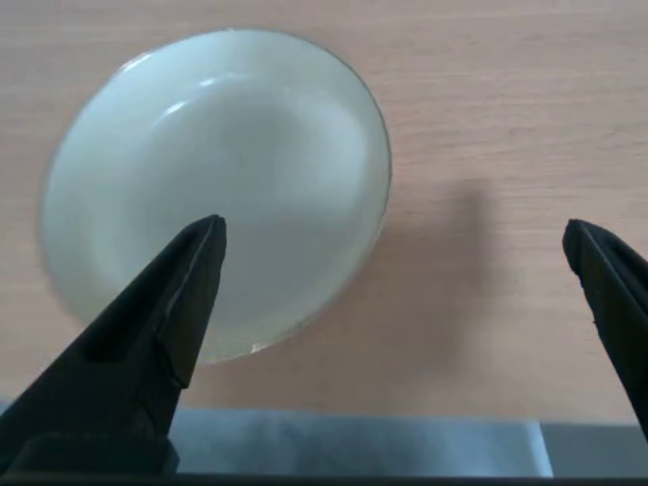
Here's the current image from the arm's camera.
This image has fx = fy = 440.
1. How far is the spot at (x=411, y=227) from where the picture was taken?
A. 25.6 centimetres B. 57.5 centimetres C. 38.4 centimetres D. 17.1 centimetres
D
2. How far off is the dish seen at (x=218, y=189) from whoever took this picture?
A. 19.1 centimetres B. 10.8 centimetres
A
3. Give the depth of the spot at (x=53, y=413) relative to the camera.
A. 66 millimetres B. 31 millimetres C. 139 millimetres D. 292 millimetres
A
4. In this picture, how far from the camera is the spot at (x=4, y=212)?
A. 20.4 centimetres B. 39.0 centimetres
A
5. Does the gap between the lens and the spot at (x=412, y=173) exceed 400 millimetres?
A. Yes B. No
B
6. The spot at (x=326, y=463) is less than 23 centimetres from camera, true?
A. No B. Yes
B
